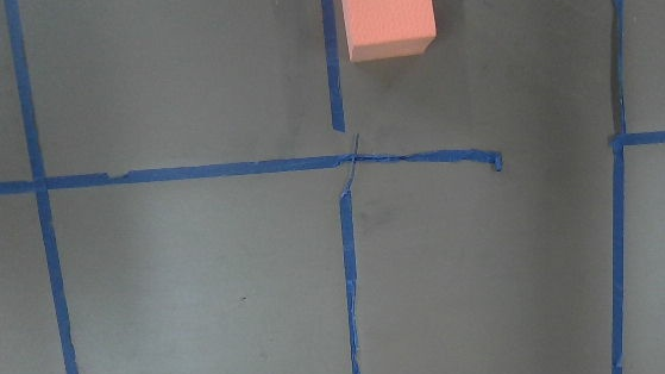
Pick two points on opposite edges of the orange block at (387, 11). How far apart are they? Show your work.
Physical size ~ 6.3 cm
Opposite edges: (343, 17), (432, 6)
Size in the image = sqrt((432 - 343)**2 + (17 - 6)**2) = 90 px
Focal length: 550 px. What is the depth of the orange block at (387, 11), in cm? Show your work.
Depth = focal length * physical size / size in the image = 550 * 6.3 / 90 = 38.5 cm
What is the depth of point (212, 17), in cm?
43.4
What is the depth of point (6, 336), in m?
0.47
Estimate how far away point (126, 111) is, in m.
0.44
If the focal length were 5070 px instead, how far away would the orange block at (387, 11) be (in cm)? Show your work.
Depth = focal length * physical size / size in the image = 5070 * 6.3 / 90 = 354.9 cm
